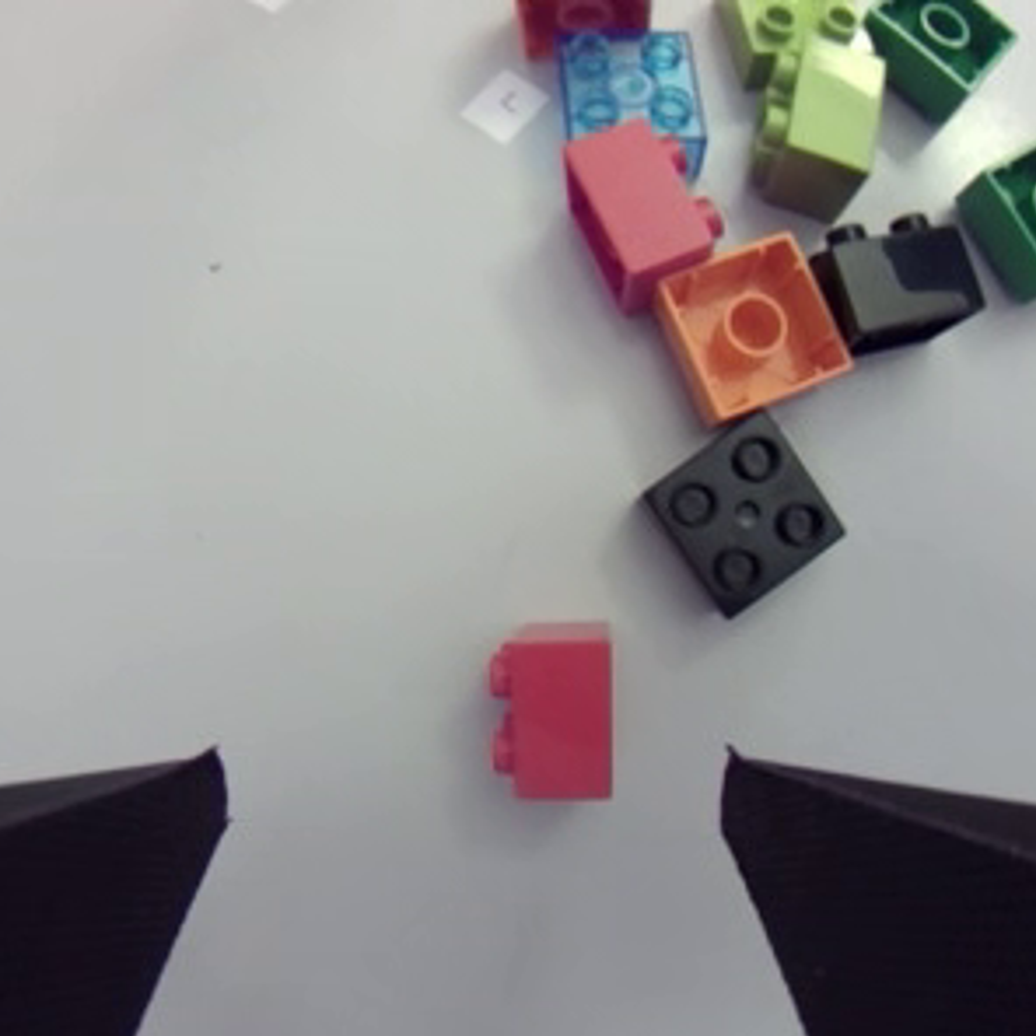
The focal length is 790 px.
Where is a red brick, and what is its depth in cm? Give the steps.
Position in the image: (558, 712)
Endpoints: (549, 624), (549, 799)
Apparent span = 799 - 624 = 175 px
Actual span ~ 3.4 cm
Distance = focal length * actual span / apparent span = 790 * 3.4 / 175 = 15.3 cm
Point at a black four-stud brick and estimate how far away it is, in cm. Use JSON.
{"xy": [747, 516], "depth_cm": 15.3}
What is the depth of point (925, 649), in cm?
16.5
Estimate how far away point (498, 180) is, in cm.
17.4
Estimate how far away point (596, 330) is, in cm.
17.3
